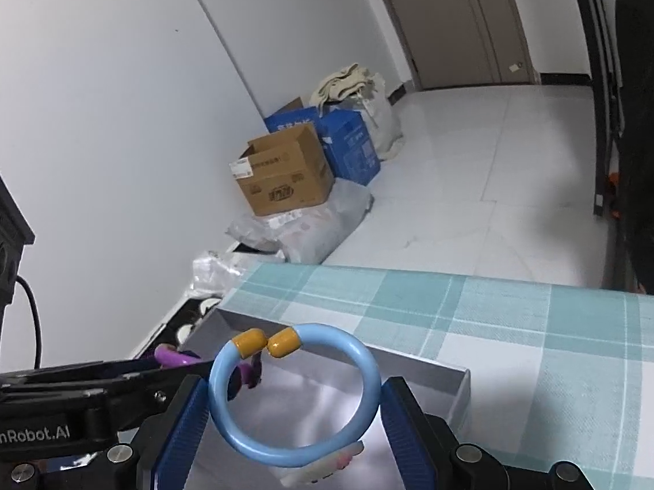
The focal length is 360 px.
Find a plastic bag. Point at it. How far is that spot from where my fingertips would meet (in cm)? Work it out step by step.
Where the fingertips would meet: pixel (299, 388), depth: about 12.9 cm
Plastic bag: pixel (308, 234), depth: about 102.7 cm
Ahead = object depth - fingertip depth = 102.7 - 12.9 = 89.8 cm
Right of the fingertips: about 3.3 cm
Down from the fingertips: about -19.8 cm
Total distance = sqrt(ahead^2 + right^2 + down^2) = sqrt(89.8^2 + 3.3^2 + (-19.8)^2) = 92.0 cm
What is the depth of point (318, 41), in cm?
141.0
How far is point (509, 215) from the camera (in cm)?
88.4
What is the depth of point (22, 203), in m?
0.684
